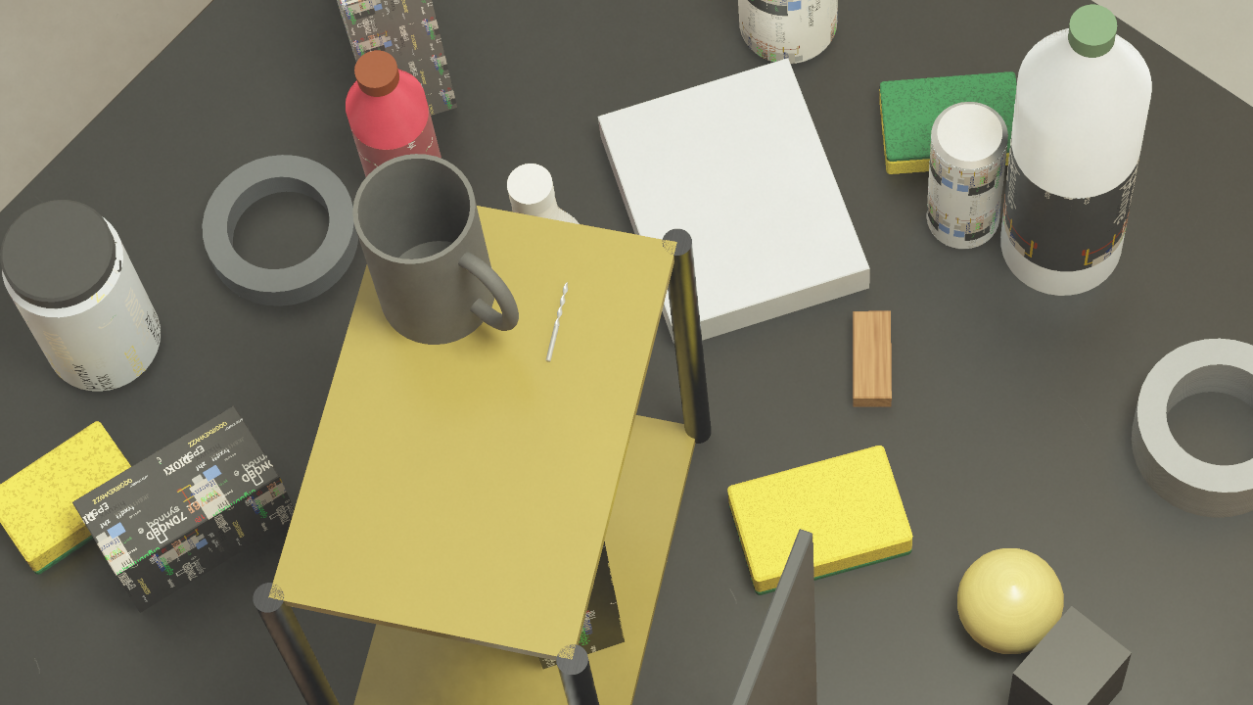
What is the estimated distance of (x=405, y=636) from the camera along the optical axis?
211.9 centimetres

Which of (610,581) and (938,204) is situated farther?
(938,204)

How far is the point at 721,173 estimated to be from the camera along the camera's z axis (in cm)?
222.2

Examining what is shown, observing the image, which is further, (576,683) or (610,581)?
(610,581)

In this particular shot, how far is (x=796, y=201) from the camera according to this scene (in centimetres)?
220.9

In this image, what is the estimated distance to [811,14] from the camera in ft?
7.318

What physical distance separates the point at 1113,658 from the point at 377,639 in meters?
0.506

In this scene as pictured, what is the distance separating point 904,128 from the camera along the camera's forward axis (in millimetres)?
2236

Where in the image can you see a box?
(739, 195)

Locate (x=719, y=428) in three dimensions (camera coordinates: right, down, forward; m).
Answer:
(0.066, 0.054, 2.177)

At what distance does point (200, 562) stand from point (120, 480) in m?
0.084

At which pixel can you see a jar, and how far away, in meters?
[79, 295], 2.084 meters

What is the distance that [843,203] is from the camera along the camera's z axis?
7.237ft

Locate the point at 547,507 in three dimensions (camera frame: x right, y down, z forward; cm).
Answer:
(-4.7, 9.3, 183.1)

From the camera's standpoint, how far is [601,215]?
2253 mm

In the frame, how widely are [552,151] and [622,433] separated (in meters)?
0.477

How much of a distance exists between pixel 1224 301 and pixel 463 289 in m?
0.642

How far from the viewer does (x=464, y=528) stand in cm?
182.9

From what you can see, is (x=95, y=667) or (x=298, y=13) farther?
(x=298, y=13)
